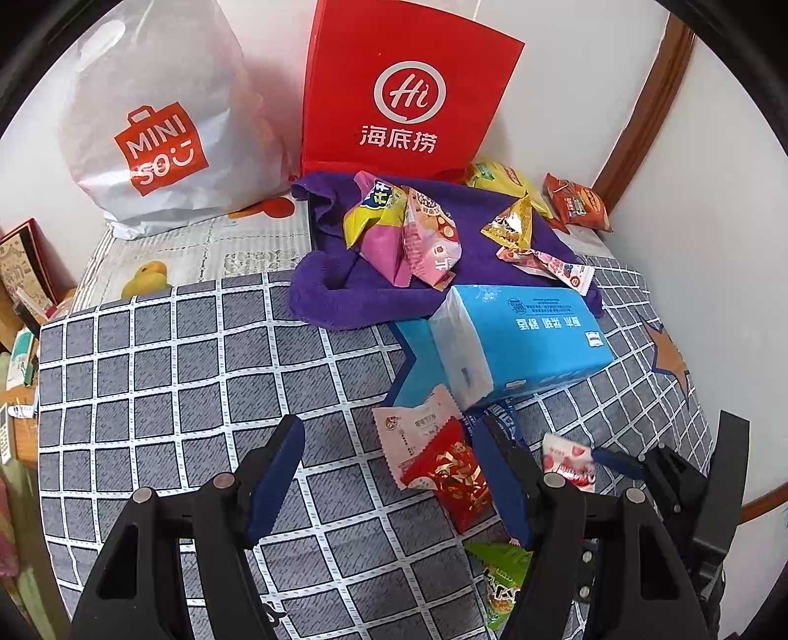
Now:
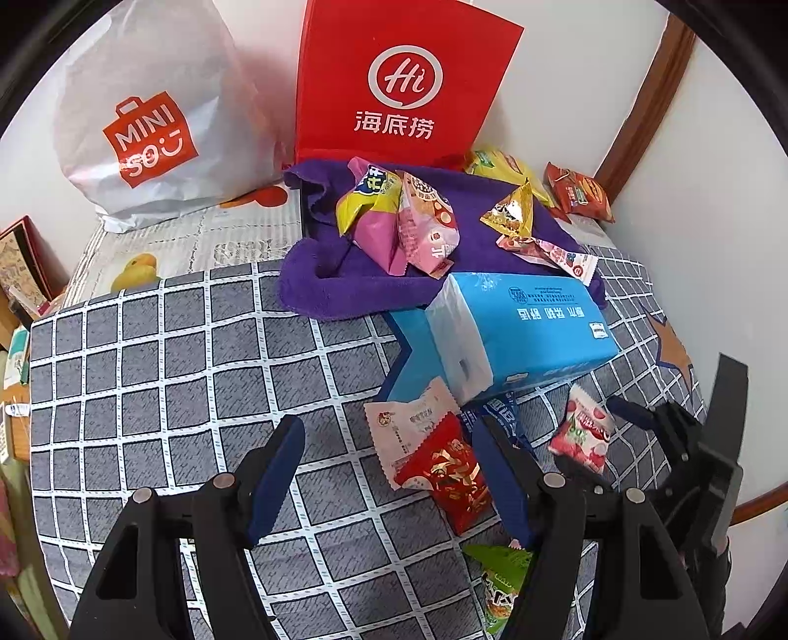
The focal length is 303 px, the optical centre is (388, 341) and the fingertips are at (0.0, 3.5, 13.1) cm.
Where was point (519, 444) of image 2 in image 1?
[518, 447]
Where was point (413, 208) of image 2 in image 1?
[418, 223]
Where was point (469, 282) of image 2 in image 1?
[471, 294]
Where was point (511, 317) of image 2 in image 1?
[511, 327]
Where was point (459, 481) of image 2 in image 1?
[462, 481]
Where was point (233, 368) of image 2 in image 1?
[246, 375]
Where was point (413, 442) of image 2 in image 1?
[418, 445]
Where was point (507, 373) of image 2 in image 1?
[506, 380]
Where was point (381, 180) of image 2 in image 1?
[387, 195]
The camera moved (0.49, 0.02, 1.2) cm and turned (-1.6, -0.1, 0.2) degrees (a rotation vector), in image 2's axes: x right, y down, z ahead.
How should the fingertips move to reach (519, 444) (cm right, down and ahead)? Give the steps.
Match in image 1: (518, 447)
Lens distortion: too large to triangulate
Estimated depth ~ 19.4 cm
Right of the camera ~ 9.5 cm
Down from the camera ~ 7.4 cm
Offset = (right, down, depth) - fingertips = (9.5, 7.4, 19.4) - (0.0, 3.5, 13.1) = (9.5, 3.9, 6.3) cm
Would the fingertips close on that exact spot? no
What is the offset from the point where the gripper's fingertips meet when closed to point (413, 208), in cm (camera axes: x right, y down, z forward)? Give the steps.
Match in image 1: (418, 223)
Lens distortion: small
Corrected for the turn = (418, 223) rotated by (1.6, 0.1, -0.2) degrees = (418, 213)
Parallax in x = 418 - 413 = 5 px, too small to triangulate
Estimated depth ~ 22.9 cm
Right of the camera ~ 2.1 cm
Down from the camera ~ -10.8 cm
Offset = (right, down, depth) - fingertips = (2.1, -10.8, 22.9) - (0.0, 3.5, 13.1) = (2.1, -14.3, 9.8) cm
Would the fingertips close on that exact spot? no
